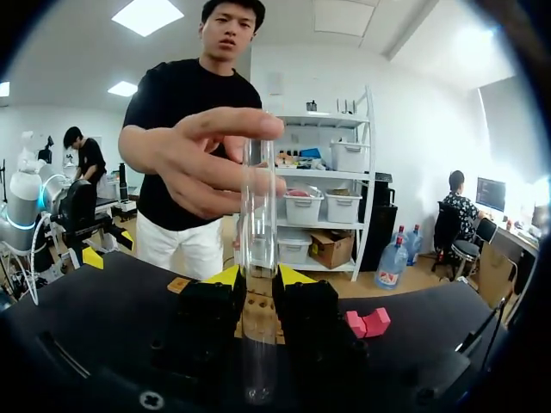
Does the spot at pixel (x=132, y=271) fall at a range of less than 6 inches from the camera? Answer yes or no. no
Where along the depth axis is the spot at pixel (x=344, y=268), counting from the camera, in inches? 57.9
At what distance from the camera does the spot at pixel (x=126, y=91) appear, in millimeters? 2349
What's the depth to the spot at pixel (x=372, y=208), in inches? 57.4
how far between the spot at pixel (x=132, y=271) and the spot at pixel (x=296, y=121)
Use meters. 1.681
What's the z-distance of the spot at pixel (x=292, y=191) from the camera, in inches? 52.5
